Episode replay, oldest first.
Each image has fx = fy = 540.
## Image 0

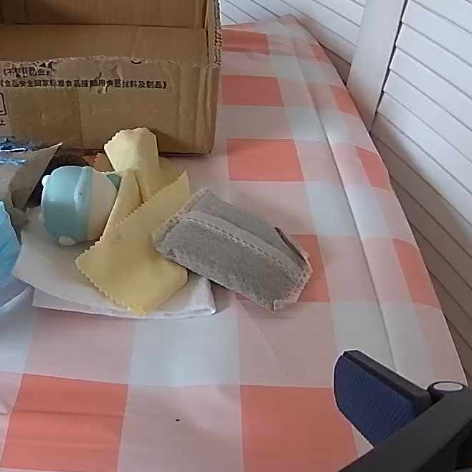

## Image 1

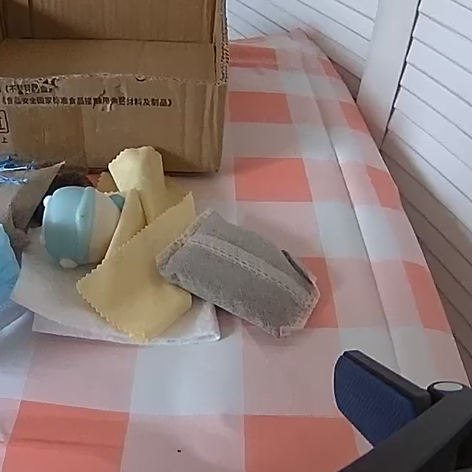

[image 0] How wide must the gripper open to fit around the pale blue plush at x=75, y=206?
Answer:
4.2 centimeters
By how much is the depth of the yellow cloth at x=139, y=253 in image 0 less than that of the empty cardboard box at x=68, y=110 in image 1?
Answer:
4.7 centimeters
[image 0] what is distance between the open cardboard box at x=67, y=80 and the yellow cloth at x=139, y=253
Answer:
13.4 centimeters
